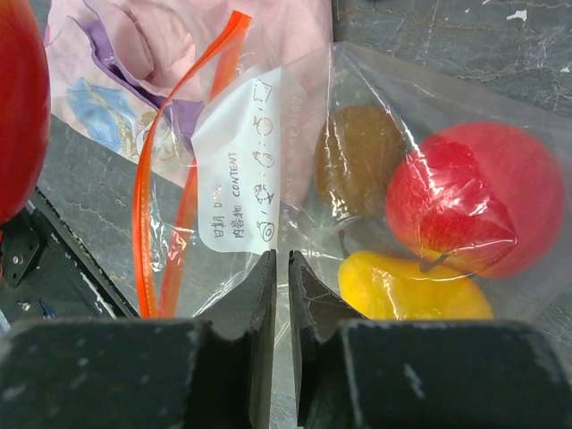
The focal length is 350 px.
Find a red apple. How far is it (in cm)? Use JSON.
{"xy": [475, 197], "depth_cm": 14.2}
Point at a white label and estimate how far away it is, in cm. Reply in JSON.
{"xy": [237, 136], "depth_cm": 18.3}
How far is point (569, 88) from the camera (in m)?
0.20
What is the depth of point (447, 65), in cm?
23.3
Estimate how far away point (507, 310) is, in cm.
20.1
